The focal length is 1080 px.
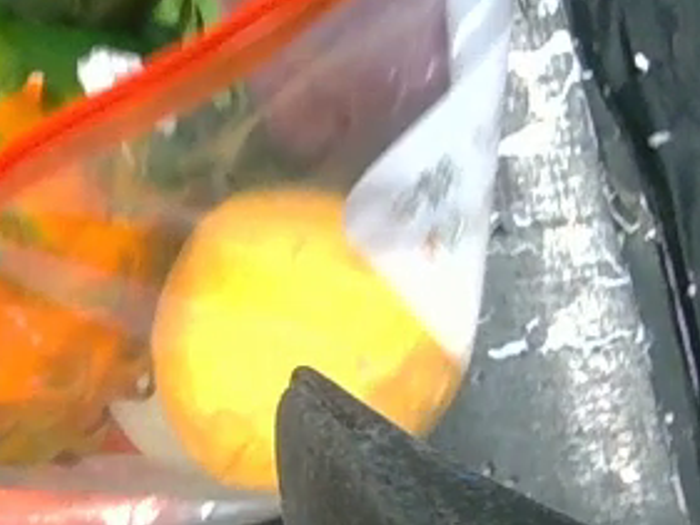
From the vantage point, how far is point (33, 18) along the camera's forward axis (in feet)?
0.62

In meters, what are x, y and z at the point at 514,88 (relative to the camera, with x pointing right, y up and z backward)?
(0.050, 0.057, -0.373)

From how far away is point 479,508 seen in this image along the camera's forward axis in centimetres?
10.2

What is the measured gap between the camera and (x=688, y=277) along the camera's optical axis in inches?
14.30

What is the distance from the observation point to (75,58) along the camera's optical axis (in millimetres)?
186

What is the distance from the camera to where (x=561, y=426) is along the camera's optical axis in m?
0.35

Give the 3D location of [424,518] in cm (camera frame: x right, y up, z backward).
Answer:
(0.6, -2.2, -9.7)

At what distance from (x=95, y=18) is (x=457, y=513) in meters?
0.13

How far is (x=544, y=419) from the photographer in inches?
13.84

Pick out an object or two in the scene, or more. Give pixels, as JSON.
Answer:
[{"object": "red-orange zipper", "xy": [210, 53]}]

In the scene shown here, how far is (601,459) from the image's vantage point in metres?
0.35

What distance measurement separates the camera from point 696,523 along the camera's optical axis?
346mm
